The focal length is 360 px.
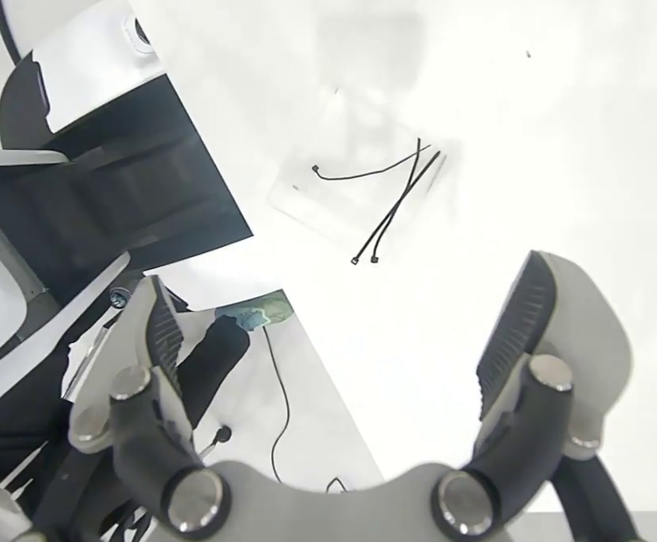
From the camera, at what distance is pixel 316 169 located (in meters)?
0.26

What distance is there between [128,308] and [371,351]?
26.9 cm

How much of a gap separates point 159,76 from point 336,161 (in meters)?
0.48

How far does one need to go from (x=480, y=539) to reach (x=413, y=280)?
24.9 centimetres

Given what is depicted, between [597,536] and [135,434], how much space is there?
8.7 centimetres

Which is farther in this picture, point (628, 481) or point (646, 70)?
point (628, 481)

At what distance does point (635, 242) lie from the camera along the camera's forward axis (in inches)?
9.46

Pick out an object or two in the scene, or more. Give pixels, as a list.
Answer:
- clear sheet (305, 203)
- zip ties (394, 209)

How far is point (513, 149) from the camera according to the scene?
23.0 cm

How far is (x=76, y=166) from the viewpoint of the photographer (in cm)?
60.9

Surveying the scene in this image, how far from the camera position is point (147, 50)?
1.776 feet

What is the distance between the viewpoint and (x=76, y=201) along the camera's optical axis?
23.85 inches

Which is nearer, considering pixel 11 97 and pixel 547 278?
pixel 547 278

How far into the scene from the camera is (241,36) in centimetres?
23.4

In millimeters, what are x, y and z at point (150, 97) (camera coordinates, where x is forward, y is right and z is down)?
(613, -313, -308)

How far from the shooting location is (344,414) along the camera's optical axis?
1.41m

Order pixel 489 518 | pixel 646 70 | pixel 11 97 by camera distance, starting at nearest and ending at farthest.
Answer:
pixel 489 518, pixel 646 70, pixel 11 97

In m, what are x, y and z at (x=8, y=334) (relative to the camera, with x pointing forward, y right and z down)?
(0.311, -0.270, 0.052)
